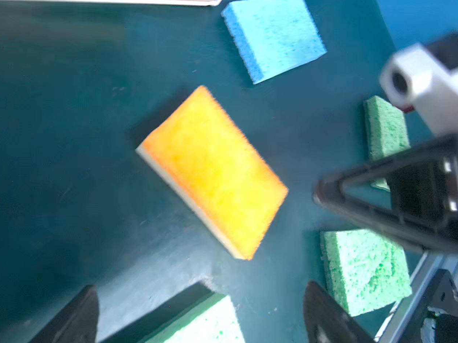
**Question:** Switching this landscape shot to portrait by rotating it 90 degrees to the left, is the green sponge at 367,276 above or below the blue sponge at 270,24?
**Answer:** Above

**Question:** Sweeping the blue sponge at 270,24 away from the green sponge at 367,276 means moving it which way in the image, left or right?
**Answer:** Left

